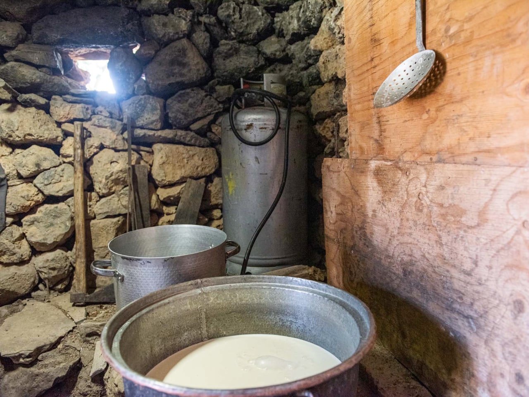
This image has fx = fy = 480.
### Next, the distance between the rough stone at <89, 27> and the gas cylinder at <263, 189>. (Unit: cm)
142.9

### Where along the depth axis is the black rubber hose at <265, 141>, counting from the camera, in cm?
270.8

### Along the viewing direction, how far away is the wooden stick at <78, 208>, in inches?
112.4

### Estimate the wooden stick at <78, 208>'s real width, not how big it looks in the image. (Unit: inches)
2.2

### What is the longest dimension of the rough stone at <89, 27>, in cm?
65.7

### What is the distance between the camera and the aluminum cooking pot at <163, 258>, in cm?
184.8

